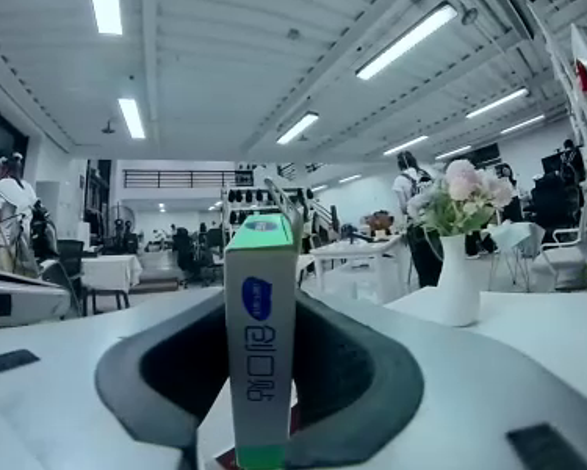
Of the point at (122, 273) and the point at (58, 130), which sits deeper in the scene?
The point at (58, 130).
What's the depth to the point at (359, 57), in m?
2.33 meters.
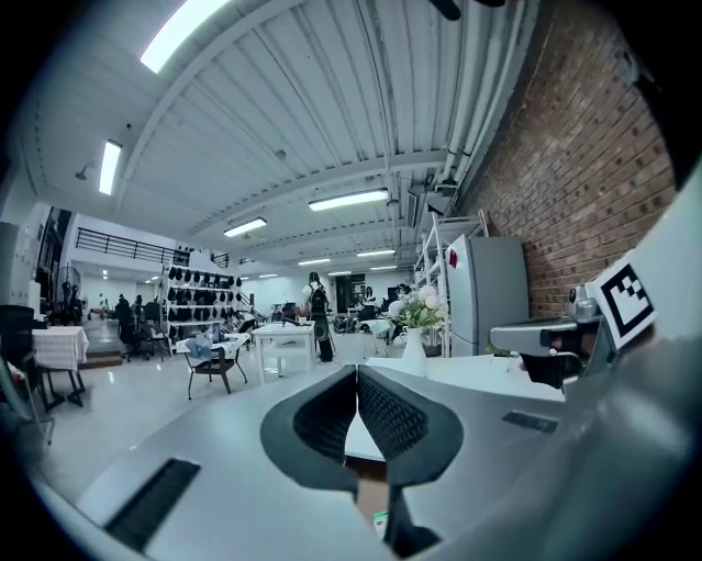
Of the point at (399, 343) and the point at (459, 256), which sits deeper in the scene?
The point at (399, 343).
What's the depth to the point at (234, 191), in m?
2.29 meters.
